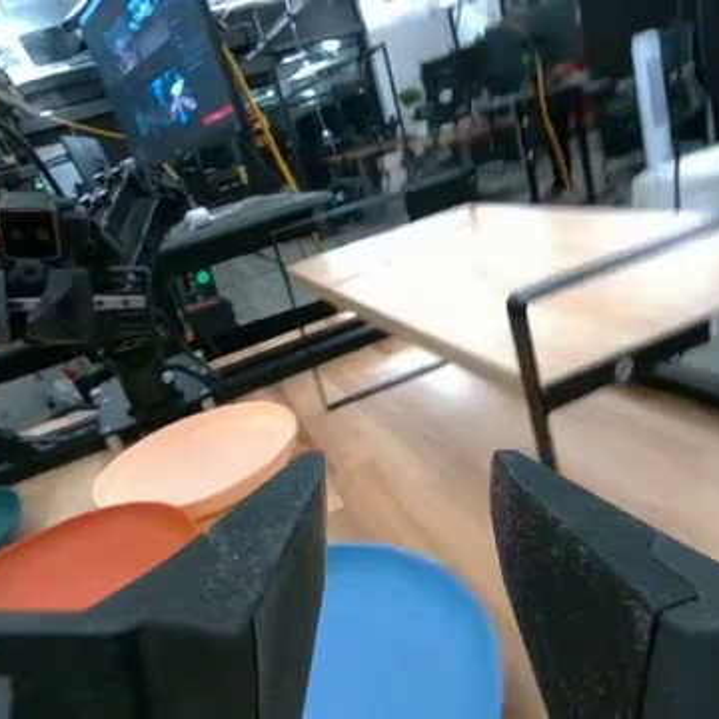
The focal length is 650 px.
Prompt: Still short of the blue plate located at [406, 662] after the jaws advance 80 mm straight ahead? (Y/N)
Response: Y

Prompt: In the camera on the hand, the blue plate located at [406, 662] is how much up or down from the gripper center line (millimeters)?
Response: 181 mm down

